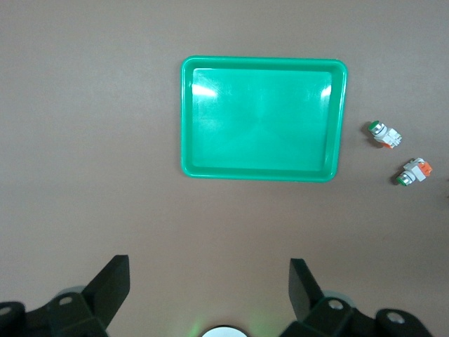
<question>From the camera, how far is the green tray located at (263, 118)? Use m. Digits only.</question>
<answer>0.586</answer>
<question>Give me the width of the green tray located at (263, 118), please. Use m. Digits only.</question>
<answer>0.334</answer>
